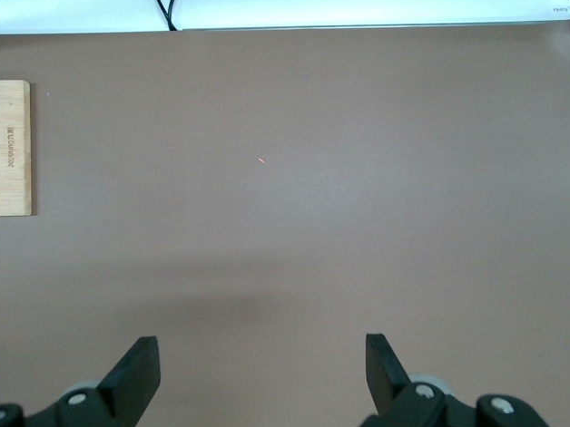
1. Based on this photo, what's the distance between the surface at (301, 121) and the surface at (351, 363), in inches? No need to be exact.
17 in
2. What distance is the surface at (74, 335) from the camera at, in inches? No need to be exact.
25 in
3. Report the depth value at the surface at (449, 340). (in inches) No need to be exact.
25 in
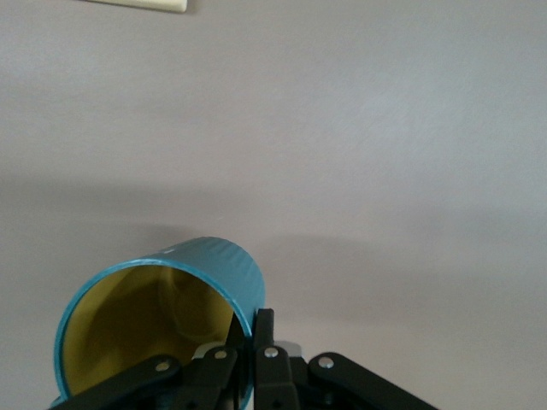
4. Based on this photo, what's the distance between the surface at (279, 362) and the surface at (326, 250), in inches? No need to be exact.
9 in
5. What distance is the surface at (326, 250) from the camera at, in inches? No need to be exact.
13 in
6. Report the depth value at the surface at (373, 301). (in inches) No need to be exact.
14 in
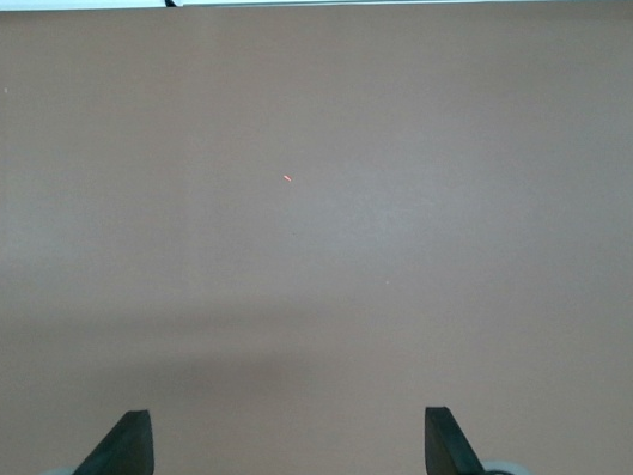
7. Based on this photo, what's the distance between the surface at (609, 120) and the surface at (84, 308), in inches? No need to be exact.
30 in
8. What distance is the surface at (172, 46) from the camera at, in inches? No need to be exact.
25 in
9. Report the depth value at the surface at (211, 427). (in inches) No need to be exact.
24 in
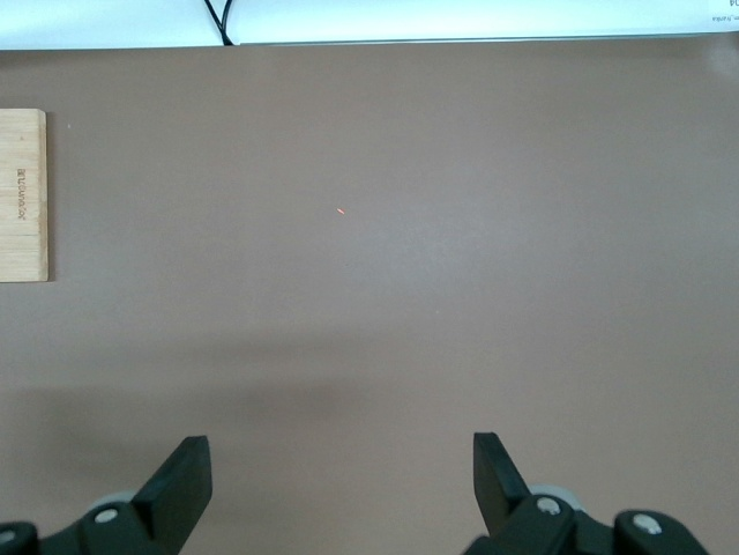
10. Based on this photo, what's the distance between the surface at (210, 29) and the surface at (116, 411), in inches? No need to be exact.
21 in
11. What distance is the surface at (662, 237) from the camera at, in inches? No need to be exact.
25 in
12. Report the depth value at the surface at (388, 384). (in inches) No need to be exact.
25 in
